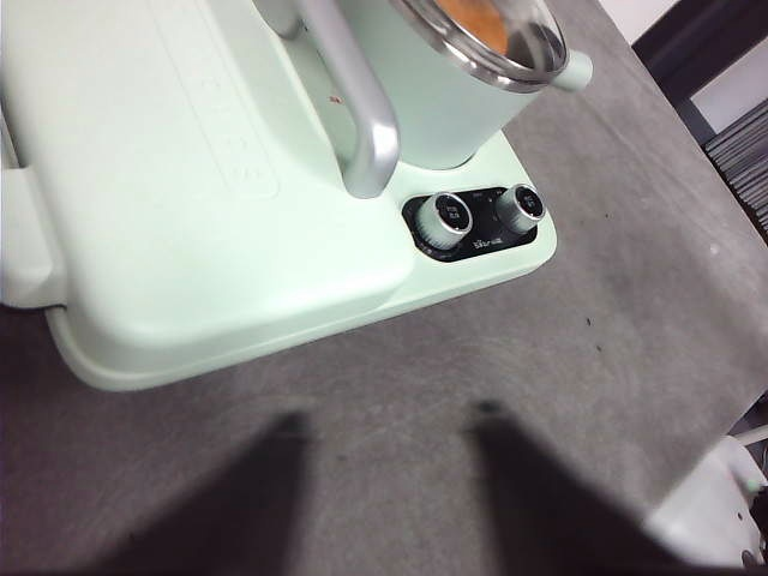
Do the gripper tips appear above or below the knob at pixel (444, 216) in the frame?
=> The gripper tips appear below the knob at pixel (444, 216) in the frame.
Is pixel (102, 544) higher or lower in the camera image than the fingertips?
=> In the camera image, pixel (102, 544) appears lower than the fingertips.
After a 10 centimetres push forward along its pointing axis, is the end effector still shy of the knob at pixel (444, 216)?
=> Yes
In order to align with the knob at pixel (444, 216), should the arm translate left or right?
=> Looks like right.
